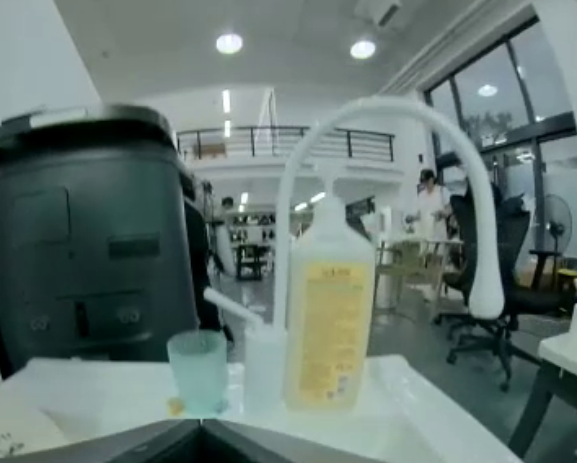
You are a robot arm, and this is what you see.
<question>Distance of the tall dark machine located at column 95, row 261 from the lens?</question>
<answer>Somewhere near 43.5 cm.</answer>
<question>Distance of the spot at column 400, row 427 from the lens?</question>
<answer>Somewhere near 26.2 cm.</answer>
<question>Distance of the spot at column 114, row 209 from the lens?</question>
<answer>Somewhere near 47.3 cm.</answer>
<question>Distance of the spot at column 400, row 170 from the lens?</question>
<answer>Somewhere near 639.7 cm.</answer>
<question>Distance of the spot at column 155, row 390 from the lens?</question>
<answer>Somewhere near 27.2 cm.</answer>
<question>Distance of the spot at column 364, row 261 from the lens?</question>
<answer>Somewhere near 28.1 cm.</answer>
